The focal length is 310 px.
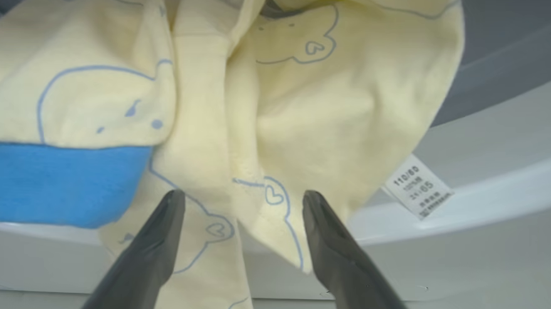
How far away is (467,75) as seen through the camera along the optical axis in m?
0.121

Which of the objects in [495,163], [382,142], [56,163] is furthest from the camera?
[495,163]

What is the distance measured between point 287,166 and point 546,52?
9.6 centimetres

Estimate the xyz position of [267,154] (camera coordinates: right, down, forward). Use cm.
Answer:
(-0.4, 0.0, 12.9)

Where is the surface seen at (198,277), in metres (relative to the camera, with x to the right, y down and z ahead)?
(-0.040, 0.063, 0.154)

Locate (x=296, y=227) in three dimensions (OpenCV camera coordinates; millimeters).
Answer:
(8, 32, 136)

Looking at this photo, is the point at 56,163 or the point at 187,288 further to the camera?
the point at 187,288

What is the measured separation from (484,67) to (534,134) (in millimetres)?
51

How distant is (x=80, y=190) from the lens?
100mm

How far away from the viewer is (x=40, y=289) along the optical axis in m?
0.320

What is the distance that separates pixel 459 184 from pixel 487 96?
2.68 inches

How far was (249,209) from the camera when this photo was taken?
0.423 ft

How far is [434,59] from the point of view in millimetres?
118

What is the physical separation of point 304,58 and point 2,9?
12.9 cm

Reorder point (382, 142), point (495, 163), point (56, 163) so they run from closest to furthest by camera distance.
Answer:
point (56, 163) < point (382, 142) < point (495, 163)

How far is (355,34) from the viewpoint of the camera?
128mm

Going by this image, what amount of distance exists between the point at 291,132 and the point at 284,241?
0.048 meters

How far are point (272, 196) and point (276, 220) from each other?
1.1 cm

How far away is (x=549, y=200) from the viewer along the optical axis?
16.6 cm

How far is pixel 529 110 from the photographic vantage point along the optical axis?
13.1 centimetres

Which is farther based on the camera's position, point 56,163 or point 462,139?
point 462,139

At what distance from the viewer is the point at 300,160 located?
13.0 cm

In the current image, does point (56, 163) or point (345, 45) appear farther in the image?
point (345, 45)
